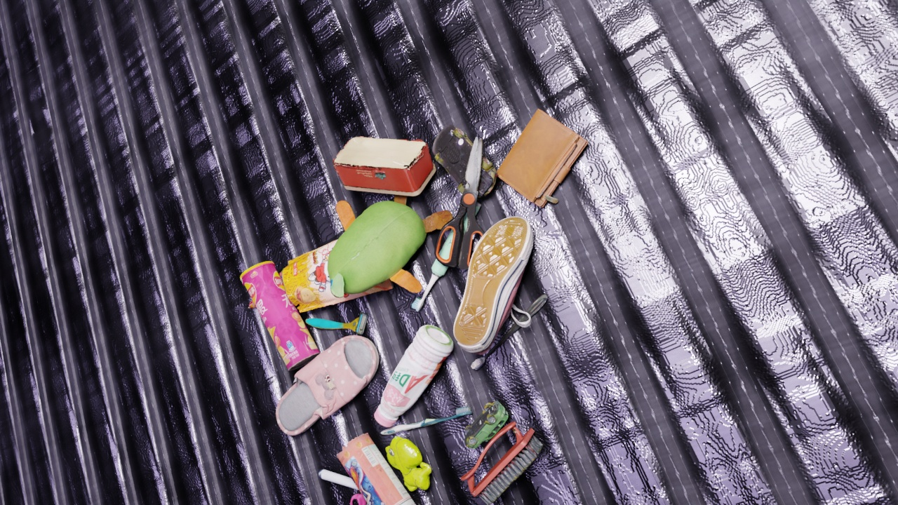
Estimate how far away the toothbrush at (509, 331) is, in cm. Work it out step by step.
Opposite edges: (472, 369), (547, 295)
Actual size across the line of sight: about 17.4 cm
Apparent size = sqrt((547 - 472)^2 + (369 - 295)^2) = 105 px
Focal length: about 640 px
Distance = focal length * actual size / apparent size = 640 * 17.4 / 105 = 106.1 cm
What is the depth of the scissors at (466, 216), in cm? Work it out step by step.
Opposite edges: (482, 140), (437, 264)
Actual size across the line of sight: about 21.9 cm
Apparent size = sqrt((482 - 437)^2 + (264 - 140)^2) = 132 px
Distance = focal length * actual size / apparent size = 640 * 21.9 / 132 = 106.2 cm
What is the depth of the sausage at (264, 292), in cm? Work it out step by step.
Opposite edges: (263, 266), (263, 312)
Actual size across the line of sight: about 9.3 cm
Apparent size = 312 - 266 = 46 px
Distance = focal length * actual size / apparent size = 640 * 9.3 / 46 = 129.4 cm
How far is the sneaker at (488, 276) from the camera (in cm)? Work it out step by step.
Opposite edges: (515, 216), (467, 352)
Actual size across the line of sight: about 23.4 cm
Apparent size = sqrt((515 - 467)^2 + (352 - 216)^2) = 144 px
Distance = focal length * actual size / apparent size = 640 * 23.4 / 144 = 104.0 cm
